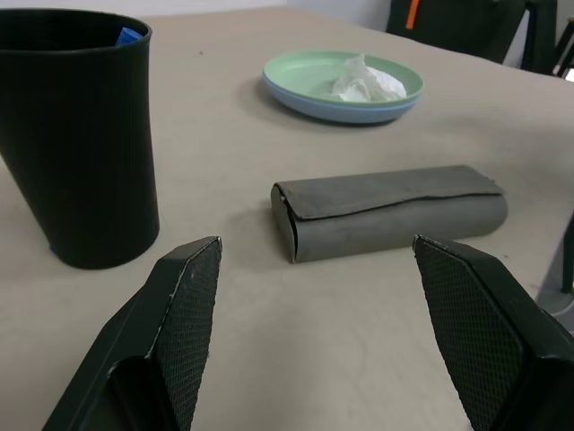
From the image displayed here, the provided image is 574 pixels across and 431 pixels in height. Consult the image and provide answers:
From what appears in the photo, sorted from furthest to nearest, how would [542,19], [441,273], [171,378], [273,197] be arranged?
[542,19]
[273,197]
[441,273]
[171,378]

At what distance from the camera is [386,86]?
0.373 meters

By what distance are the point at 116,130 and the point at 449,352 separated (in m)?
0.151

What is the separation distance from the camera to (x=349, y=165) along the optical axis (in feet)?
0.974

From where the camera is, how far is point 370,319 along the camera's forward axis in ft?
0.590

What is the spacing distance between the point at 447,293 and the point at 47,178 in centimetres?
16.0

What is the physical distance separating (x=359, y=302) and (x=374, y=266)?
0.030 metres

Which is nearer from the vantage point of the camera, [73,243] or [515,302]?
[515,302]

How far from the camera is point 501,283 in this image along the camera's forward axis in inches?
2.71

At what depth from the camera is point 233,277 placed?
192 millimetres

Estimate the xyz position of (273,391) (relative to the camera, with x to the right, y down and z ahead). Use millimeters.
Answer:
(-5, 72, 145)

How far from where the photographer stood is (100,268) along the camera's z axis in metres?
0.188

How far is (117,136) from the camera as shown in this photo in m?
0.156

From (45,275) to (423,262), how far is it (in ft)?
0.606

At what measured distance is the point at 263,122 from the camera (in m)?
0.349

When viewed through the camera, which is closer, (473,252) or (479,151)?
(473,252)

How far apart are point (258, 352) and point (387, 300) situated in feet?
0.249

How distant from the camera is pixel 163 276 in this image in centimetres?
7.1

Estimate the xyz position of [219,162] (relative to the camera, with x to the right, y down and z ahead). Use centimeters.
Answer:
(-5.3, -4.4, 28.4)

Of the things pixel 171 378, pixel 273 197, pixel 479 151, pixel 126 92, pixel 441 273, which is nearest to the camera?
pixel 171 378

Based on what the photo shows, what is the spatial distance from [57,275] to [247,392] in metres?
0.118

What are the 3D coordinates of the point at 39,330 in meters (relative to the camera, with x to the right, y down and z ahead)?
(-0.110, 0.051, 0.156)

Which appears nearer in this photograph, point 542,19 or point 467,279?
point 467,279
